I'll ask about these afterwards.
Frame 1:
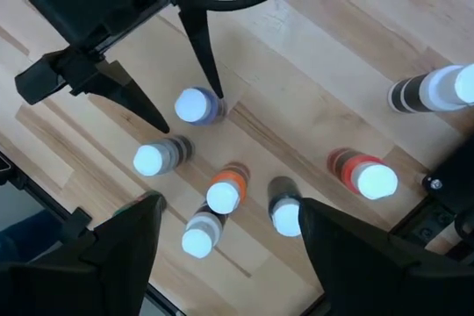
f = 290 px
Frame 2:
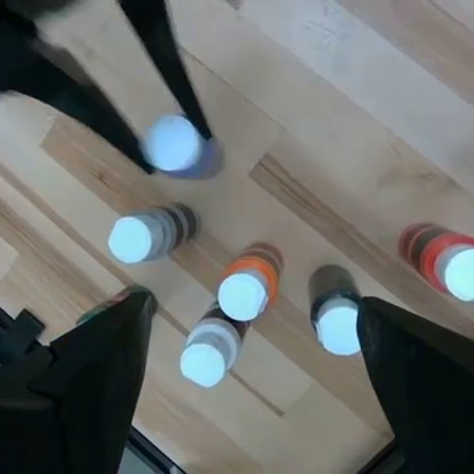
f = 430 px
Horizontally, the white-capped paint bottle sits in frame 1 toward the left.
